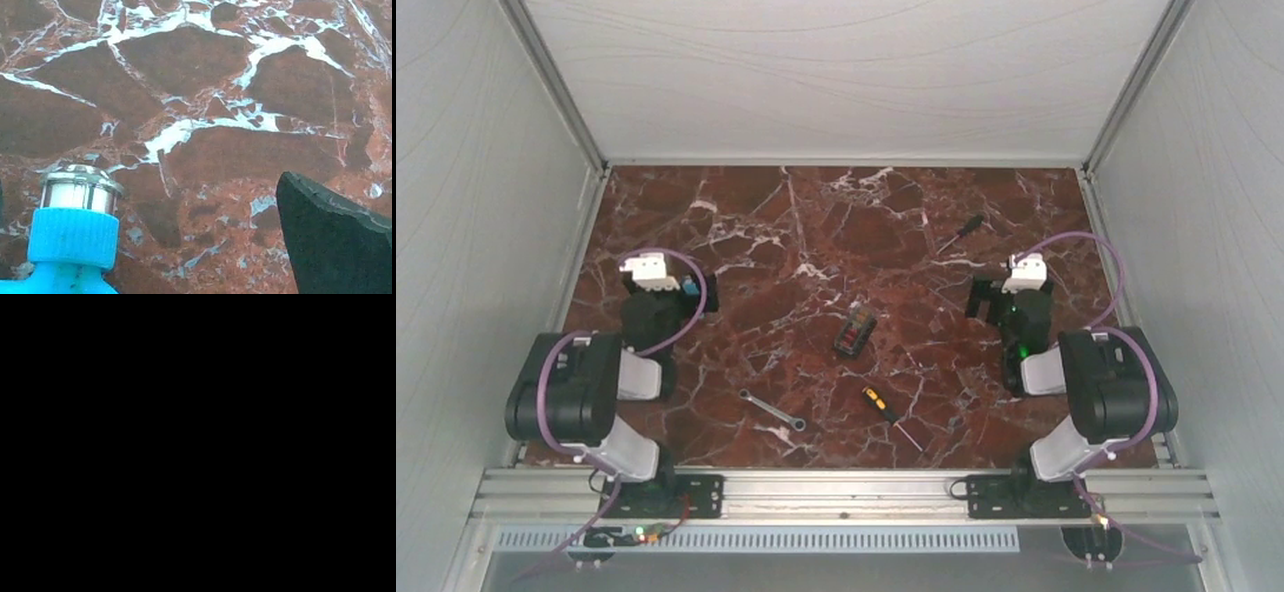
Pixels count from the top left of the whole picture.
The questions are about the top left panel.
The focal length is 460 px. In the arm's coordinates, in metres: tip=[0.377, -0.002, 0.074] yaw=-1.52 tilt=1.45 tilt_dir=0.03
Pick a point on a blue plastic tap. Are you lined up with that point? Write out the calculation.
Blue plastic tap: pixel (66, 276)
Spot straight below the gripper: (107, 229)
Offset right in the image ≈ -0.015 m
Offset up in the image ≈ -0.018 m
Image right, in the arm's axes = (cos(yaw), sin(yaw)) = (cos(-1.52), sin(-1.52)) = (0.051, -0.999)
Image up, in the arm's axes = (-sin(yaw), cos(yaw)) = (0.999, 0.051)
Move = offset right × image right + offset up × image up = -0.015 × (0.051, -0.999) + (-0.018) × (0.999, 0.051) = (-0.019, 0.014) m
Target = tip + move = (0.377, -0.002) + (-0.019, 0.014) = (0.358, 0.012) m
Length of the move = √((-0.019)² + 0.014²) = 0.024 m
Lined up (within 0.02 m)? 0.024 ≥ 0.02, so no
